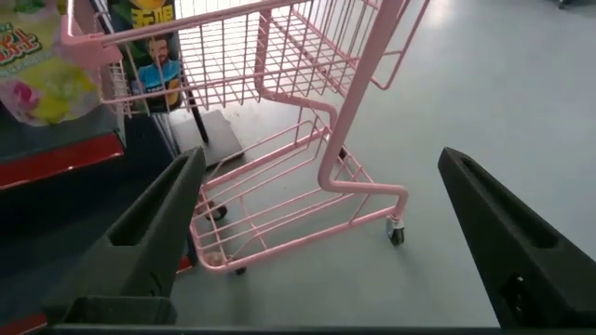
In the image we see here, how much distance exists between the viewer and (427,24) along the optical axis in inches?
74.21

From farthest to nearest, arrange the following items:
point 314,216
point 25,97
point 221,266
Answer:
point 314,216 → point 221,266 → point 25,97

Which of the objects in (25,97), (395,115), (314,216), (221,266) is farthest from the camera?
(395,115)

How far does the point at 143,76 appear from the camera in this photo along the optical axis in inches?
14.59

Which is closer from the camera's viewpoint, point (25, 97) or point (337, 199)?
point (25, 97)

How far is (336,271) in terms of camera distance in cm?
90.1

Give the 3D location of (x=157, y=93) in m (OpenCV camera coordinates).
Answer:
(-0.174, -0.093, 0.383)

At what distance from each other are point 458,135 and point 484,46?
808mm

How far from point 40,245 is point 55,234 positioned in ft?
0.130

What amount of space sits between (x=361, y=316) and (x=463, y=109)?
1048 millimetres

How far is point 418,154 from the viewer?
120.3 cm

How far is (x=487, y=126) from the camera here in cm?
131.4

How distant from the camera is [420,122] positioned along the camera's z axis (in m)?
1.324

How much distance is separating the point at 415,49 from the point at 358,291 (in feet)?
4.597

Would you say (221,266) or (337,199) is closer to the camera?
(221,266)

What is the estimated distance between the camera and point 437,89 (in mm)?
1465

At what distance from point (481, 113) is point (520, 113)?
0.178 meters

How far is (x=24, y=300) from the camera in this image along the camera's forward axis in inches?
28.78

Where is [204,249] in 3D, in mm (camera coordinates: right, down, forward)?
(-244, 219, 812)

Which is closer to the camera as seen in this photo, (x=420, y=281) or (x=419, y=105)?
(x=420, y=281)

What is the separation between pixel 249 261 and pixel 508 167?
1.049 meters

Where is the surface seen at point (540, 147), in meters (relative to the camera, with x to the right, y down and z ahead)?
(0.998, -0.083, 1.238)

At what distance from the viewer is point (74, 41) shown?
311 millimetres
